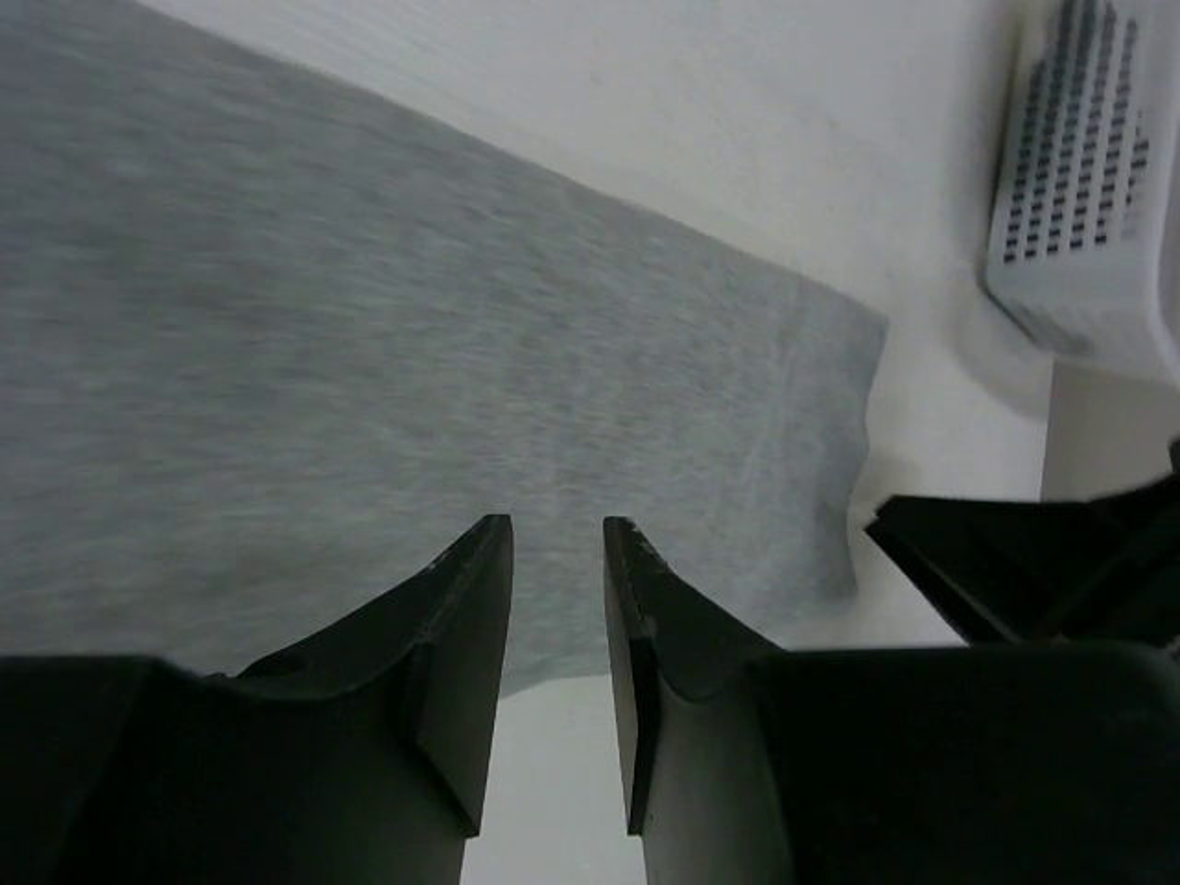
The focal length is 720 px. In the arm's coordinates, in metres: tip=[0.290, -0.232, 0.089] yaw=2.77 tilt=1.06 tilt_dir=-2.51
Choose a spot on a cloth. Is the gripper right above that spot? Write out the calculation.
Cloth: pixel (314, 332)
Spot straight below the gripper: (376, 501)
Gap right in the picture: about -0.018 m
Gap up in the picture: about 0.047 m
Picture right, in the arm's axes = (cos(yaw), sin(yaw)) = (cos(2.77), sin(2.77)) = (-0.932, 0.363)
Picture up, in the arm's axes = (-sin(yaw), cos(yaw)) = (-0.363, -0.932)
Move = gap right * picture right + gap up * picture up = -0.018 * (-0.932, 0.363) + 0.047 * (-0.363, -0.932) = (0.000, -0.050) m
Target = tip + move = (0.290, -0.232) + (0.000, -0.050) = (0.290, -0.282) m
Length of the move = sqrt(0.000^2 + (-0.050)^2) = 0.050 m
Lined up (within 0.02 m)? 0.050 >= 0.02, so no
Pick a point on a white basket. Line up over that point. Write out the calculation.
White basket: pixel (1083, 247)
Spot straight below the gripper: (376, 501)
Gap right in the picture: about 0.423 m
Gap up in the picture: about 0.123 m
Picture right, in the arm's axes = (cos(yaw), sin(yaw)) = (cos(2.77), sin(2.77)) = (-0.932, 0.363)
Picture up, in the arm's axes = (-sin(yaw), cos(yaw)) = (-0.363, -0.932)
Move = gap right * picture right + gap up * picture up = 0.423 * (-0.932, 0.363) + 0.123 * (-0.363, -0.932) = (-0.439, 0.039) m
Target = tip + move = (0.290, -0.232) + (-0.439, 0.039) = (-0.149, -0.193) m
Length of the move = sqrt((-0.439)^2 + 0.039^2) = 0.441 m
Already lined up (within 0.02 m)? 0.441 >= 0.02, so no
